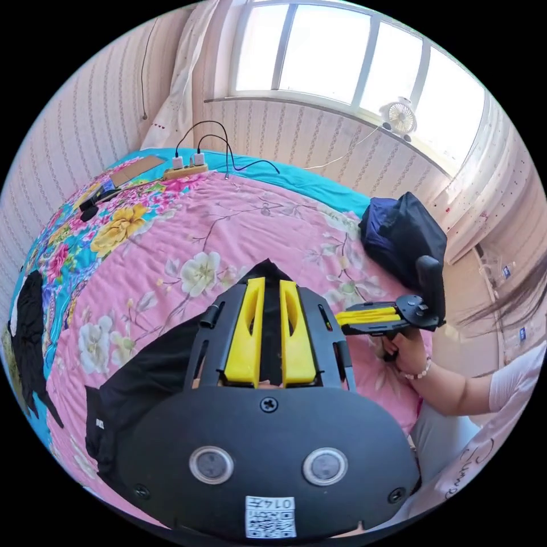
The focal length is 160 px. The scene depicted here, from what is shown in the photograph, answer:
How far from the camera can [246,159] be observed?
2.224 feet

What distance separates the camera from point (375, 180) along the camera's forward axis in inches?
39.82

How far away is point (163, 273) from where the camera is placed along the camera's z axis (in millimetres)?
314

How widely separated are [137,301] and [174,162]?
2.189ft

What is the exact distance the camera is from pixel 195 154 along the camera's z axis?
0.556 metres

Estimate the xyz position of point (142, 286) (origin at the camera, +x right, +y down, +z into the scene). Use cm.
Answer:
(-29.9, 1.6, 28.9)

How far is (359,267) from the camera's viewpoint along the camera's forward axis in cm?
40.1

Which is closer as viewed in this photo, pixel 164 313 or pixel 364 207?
pixel 164 313

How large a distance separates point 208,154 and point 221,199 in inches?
19.85

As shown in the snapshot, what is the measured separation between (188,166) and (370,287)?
88.6cm

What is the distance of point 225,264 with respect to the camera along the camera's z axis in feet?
1.148

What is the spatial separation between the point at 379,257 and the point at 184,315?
20.15 inches

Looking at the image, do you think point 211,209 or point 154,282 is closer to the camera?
point 154,282

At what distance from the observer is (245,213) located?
0.453 metres

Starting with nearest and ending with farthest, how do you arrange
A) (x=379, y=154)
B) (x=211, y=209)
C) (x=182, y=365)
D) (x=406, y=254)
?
(x=182, y=365) < (x=406, y=254) < (x=211, y=209) < (x=379, y=154)

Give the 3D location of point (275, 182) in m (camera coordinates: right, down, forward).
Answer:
(0.003, -0.394, 0.584)

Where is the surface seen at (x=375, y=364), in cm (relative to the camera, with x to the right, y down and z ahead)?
(21.4, 18.2, 27.5)

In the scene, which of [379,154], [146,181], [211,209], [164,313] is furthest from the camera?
[379,154]

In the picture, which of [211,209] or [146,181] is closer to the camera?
[211,209]

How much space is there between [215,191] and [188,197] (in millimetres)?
101

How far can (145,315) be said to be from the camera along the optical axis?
0.843 ft

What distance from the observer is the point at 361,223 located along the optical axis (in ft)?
1.476

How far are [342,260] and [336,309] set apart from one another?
145 millimetres
